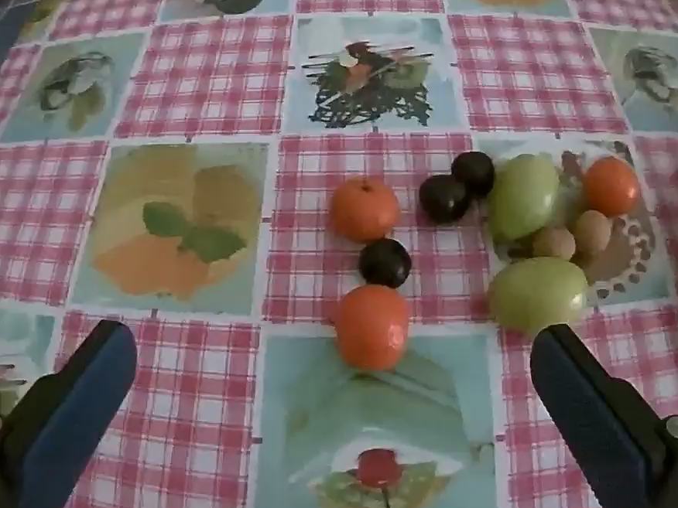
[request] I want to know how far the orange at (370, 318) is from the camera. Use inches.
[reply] 8.0 in
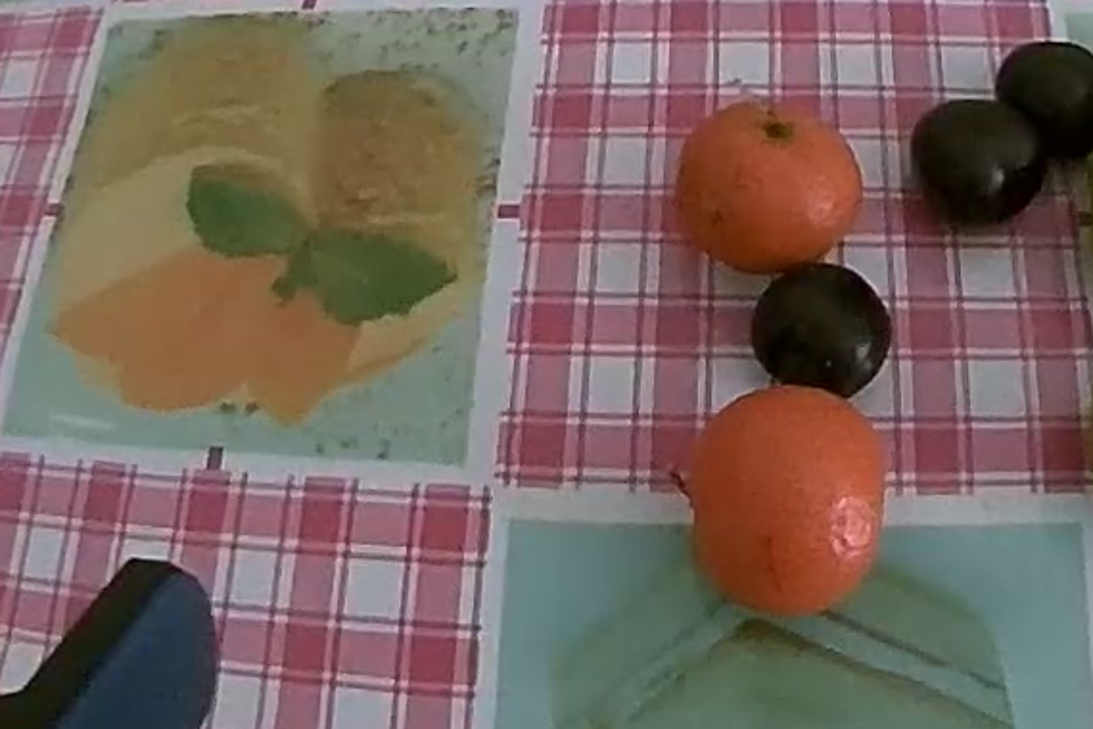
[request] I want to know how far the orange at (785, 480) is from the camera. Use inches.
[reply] 7.5 in
